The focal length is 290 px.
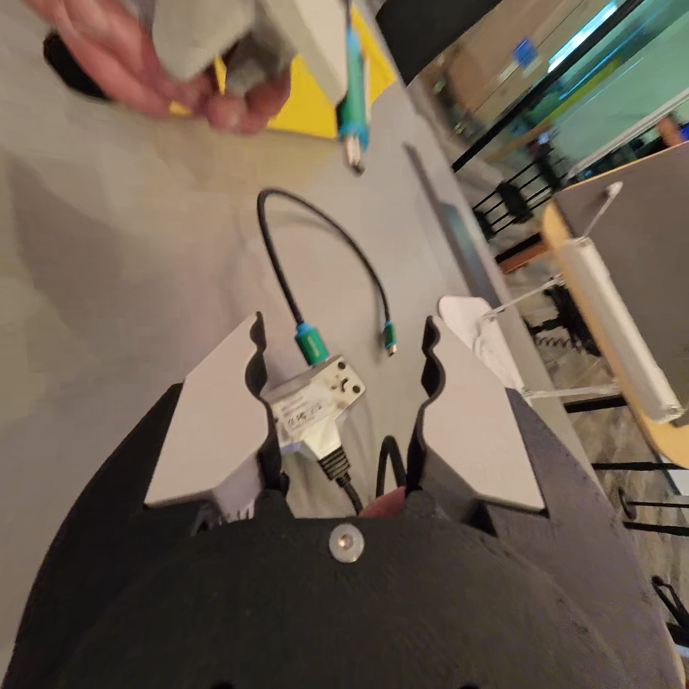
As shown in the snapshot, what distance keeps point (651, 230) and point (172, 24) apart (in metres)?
0.465

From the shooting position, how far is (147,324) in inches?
8.00

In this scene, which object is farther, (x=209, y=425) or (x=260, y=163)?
(x=260, y=163)

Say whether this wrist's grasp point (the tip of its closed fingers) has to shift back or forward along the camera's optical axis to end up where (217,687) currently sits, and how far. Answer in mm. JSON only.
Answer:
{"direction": "back", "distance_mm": 116}

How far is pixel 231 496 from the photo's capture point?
0.064 metres

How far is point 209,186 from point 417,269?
0.296m

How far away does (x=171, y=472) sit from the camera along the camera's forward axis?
6.4 cm

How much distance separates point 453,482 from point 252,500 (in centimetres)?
4.8

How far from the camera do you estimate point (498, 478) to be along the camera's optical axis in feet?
0.211

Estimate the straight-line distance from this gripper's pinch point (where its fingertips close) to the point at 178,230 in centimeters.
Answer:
18.3

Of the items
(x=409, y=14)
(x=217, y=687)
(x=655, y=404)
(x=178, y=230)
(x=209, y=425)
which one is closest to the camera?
(x=217, y=687)

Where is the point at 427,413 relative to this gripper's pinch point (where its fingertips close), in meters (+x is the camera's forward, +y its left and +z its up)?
(-0.073, -0.023, -0.033)

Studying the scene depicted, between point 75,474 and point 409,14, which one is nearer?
point 75,474

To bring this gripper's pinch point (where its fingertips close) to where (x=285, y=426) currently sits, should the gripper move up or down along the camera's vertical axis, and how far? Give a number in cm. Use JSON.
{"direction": "down", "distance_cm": 6.5}

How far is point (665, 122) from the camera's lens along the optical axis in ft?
3.636

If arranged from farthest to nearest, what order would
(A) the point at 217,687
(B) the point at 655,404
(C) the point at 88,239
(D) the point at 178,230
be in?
(B) the point at 655,404 → (D) the point at 178,230 → (C) the point at 88,239 → (A) the point at 217,687

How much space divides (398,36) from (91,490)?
1.418 metres

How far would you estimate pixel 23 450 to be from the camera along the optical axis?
0.150 m

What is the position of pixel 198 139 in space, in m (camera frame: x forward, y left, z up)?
(0.287, 0.145, 0.203)

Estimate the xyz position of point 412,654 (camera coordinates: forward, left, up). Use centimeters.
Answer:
(3.9, -0.9, -4.1)

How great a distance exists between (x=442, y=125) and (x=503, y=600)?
3969 mm

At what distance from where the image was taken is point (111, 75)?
13.0 centimetres

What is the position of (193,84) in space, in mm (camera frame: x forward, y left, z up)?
(139, 73, 125)

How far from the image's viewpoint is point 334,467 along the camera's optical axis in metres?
0.188

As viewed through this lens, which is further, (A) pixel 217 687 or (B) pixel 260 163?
(B) pixel 260 163

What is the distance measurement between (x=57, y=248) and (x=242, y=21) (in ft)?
0.617

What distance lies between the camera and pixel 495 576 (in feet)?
0.151
